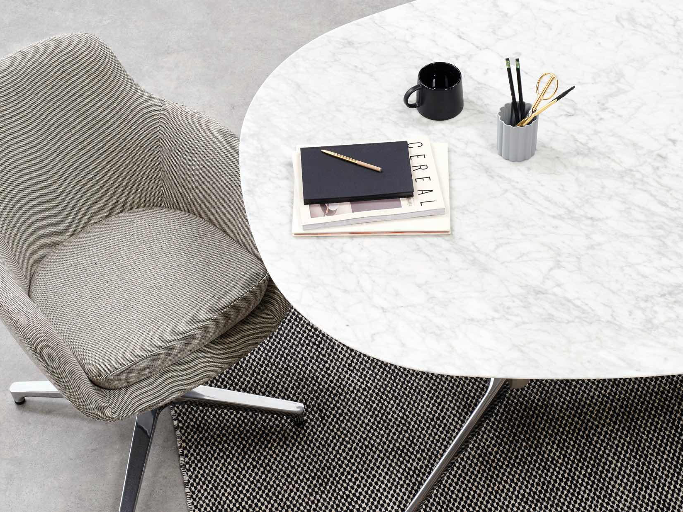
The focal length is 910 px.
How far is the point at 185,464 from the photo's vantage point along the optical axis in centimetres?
208

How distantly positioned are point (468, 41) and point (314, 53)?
0.32 m

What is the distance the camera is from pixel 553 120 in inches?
67.3

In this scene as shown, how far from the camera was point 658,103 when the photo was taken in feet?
5.65

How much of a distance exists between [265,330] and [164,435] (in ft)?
1.59

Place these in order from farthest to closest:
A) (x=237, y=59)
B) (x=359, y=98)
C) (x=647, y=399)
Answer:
(x=237, y=59)
(x=647, y=399)
(x=359, y=98)

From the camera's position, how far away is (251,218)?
1.58 metres

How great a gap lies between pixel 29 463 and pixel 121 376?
581mm

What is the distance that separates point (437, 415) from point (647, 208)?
79 cm

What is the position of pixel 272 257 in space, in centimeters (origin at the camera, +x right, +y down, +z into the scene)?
(-11, 0, 152)

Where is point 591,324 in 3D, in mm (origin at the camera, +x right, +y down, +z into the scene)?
(380, 104, 1385)

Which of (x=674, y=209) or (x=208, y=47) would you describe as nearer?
(x=674, y=209)

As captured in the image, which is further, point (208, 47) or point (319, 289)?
point (208, 47)

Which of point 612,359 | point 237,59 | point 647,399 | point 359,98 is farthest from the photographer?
point 237,59

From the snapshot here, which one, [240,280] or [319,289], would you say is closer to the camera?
[319,289]

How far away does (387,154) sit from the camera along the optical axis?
64.3 inches

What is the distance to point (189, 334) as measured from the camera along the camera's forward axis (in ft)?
5.75

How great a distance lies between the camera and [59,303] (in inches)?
72.2

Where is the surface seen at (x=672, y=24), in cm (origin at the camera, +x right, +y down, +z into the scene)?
(68, -48, 189)

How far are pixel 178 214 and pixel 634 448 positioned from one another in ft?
3.74

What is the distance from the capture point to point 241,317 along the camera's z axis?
182 cm

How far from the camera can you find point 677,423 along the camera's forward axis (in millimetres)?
2078

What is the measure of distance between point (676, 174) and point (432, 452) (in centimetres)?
85
